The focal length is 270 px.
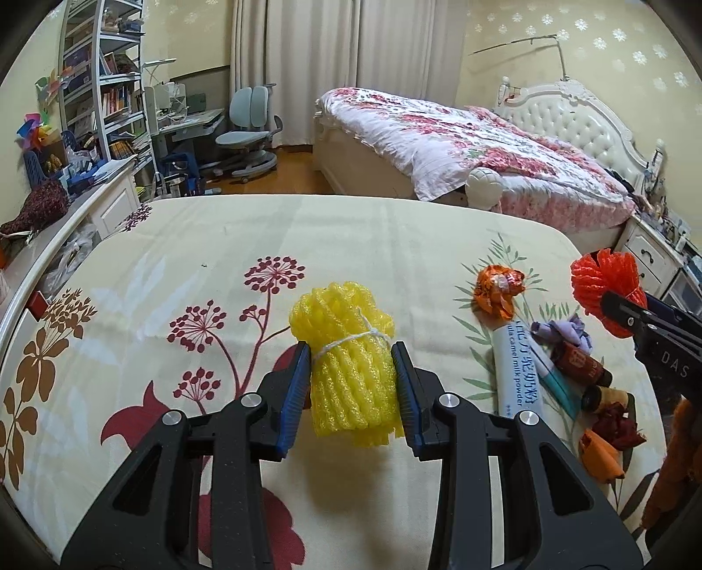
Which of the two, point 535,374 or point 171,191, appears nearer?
point 535,374

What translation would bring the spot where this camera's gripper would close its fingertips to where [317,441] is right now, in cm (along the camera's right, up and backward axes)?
(-2.0, -5.8, -0.8)

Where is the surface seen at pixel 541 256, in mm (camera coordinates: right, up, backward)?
(255, 36, -299)

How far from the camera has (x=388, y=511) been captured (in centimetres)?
10.7

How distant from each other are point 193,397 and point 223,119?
270.4cm

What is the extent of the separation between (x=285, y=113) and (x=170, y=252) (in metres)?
2.62

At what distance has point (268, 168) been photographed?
206.1 centimetres

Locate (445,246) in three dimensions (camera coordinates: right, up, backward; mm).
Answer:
(105, 42, -292)

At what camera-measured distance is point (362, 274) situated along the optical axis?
0.25 m

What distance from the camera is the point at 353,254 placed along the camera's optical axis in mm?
271

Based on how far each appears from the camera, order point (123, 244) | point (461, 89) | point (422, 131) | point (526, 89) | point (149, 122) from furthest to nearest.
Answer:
point (461, 89) → point (526, 89) → point (149, 122) → point (422, 131) → point (123, 244)

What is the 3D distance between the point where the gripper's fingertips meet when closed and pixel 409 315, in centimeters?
9.6

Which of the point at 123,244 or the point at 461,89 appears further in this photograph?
the point at 461,89

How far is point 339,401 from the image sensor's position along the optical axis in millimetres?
95

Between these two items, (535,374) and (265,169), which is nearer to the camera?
(535,374)

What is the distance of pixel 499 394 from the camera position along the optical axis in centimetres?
15.4

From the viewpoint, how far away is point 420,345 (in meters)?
0.19

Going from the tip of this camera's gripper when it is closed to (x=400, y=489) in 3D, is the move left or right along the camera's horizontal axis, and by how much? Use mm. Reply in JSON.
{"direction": "right", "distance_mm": 27}

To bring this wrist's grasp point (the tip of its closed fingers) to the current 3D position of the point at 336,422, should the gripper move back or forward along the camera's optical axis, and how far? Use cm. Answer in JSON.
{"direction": "back", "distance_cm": 3.9}

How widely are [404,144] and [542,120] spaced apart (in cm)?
220.9

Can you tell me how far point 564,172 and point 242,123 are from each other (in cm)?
236.3

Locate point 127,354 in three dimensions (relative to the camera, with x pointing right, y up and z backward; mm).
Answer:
(-186, -59, -160)

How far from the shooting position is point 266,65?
1.82 m

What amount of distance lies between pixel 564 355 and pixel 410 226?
22.6 centimetres

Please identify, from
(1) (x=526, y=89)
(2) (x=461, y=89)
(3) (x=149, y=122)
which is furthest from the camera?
(2) (x=461, y=89)

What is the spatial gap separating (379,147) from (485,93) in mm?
2740

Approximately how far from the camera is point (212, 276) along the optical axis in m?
0.24
